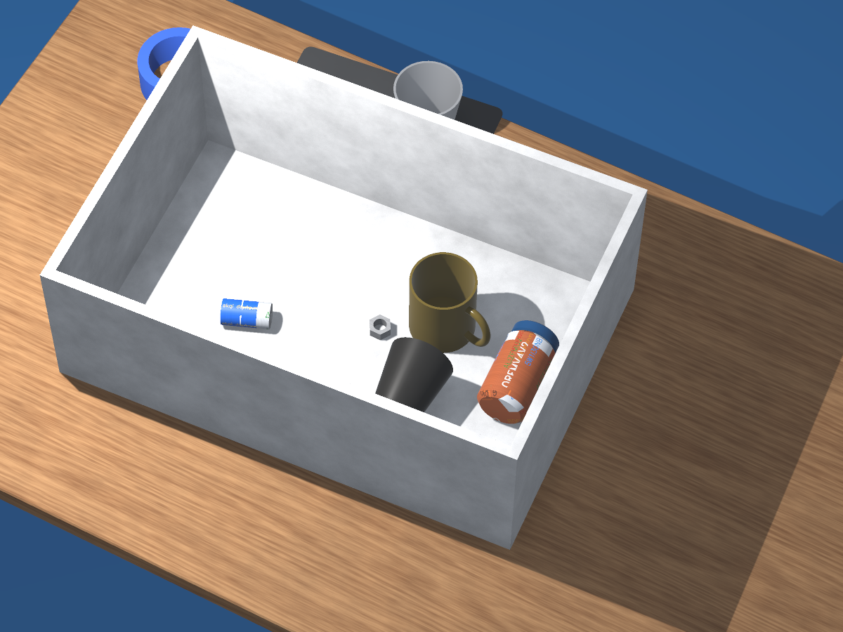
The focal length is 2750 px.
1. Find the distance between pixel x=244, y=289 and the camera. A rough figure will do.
11 feet
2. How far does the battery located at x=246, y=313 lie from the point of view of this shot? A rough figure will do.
11 feet
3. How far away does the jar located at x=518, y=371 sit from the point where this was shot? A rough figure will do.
11 feet
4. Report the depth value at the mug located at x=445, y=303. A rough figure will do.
11 feet
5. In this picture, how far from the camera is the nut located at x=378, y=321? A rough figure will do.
11 feet
